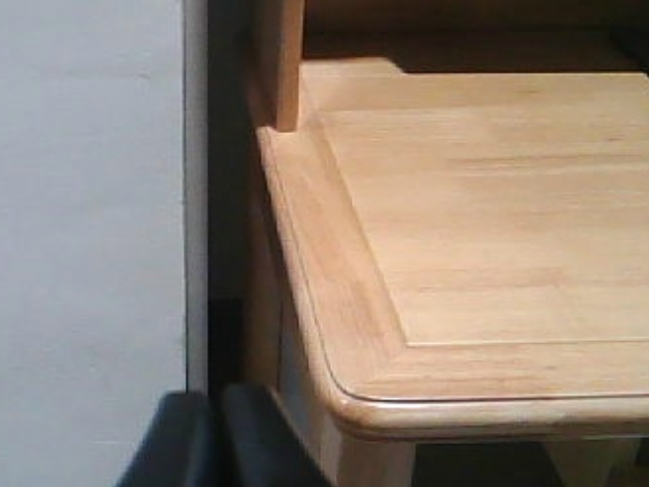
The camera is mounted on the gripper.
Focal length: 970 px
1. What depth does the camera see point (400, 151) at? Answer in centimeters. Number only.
68.0
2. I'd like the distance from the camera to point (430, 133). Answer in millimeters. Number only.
709
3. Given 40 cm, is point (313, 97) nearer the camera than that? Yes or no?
no
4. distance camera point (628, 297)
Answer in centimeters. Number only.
53.6
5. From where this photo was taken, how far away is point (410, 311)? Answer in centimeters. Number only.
51.0
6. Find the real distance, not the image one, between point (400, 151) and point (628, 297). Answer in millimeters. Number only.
200
